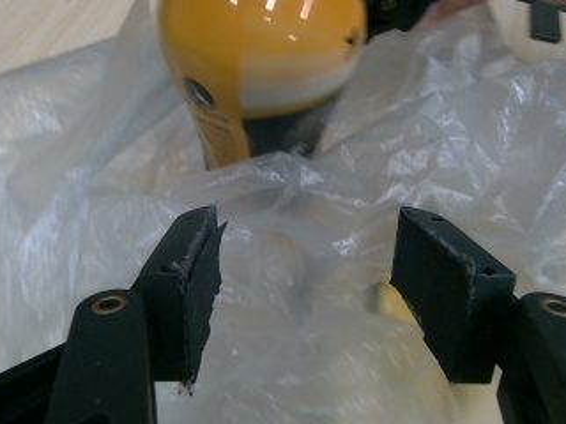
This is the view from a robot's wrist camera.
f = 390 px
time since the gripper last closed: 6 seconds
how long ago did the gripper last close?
6 seconds ago

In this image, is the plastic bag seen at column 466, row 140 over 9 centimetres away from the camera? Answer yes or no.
yes

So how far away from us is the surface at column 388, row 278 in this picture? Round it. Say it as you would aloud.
twenty centimetres

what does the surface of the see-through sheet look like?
it's wrinkled and crinkly, with shiny highlights along the creases.

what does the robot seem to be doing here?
probably handling a plastic bag

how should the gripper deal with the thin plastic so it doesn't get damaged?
pinch a loose fold gently and lift slowly so it doesn't snag or tear.

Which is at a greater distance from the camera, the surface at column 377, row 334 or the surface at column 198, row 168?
the surface at column 198, row 168

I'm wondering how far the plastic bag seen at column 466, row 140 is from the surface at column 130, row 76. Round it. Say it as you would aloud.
twenty-one centimetres

